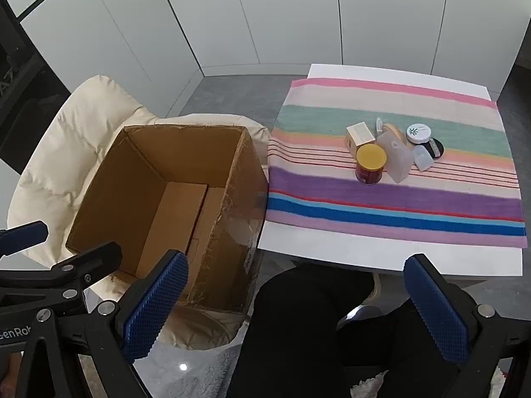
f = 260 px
the yellow lid at column 371, row 156_width ... 5.6 cm
Euclidean the multicoloured striped cloth at column 466, row 200–the yellow lid at column 371, row 156 ... 22.9 cm
the yellow lid at column 371, row 156 depth from viewpoint ... 45.8 cm
the multicoloured striped cloth z distance from camera ... 44.5 cm
